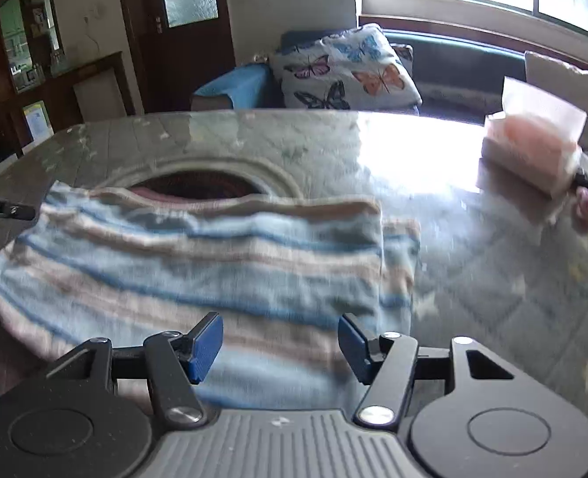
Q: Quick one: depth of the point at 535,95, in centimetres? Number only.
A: 29.4
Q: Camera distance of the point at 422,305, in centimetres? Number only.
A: 20.7
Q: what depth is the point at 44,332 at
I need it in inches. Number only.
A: 7.6
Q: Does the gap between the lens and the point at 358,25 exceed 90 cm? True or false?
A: True
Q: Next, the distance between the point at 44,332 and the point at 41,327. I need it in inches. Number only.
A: 0.3
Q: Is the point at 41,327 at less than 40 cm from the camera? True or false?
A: True
